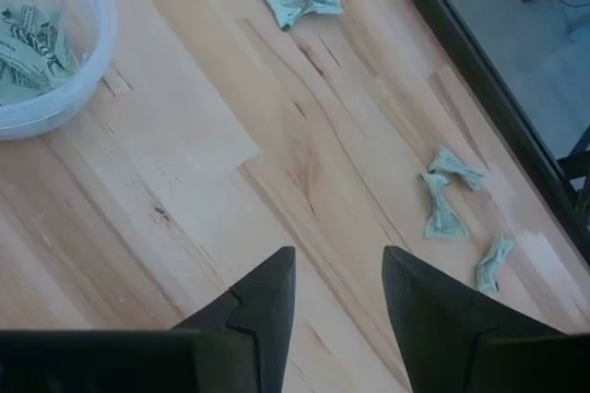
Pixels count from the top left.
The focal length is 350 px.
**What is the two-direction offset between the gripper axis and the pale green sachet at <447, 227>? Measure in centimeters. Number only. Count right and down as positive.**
+9.9, +6.3

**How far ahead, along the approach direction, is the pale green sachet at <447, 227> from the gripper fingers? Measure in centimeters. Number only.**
15.5

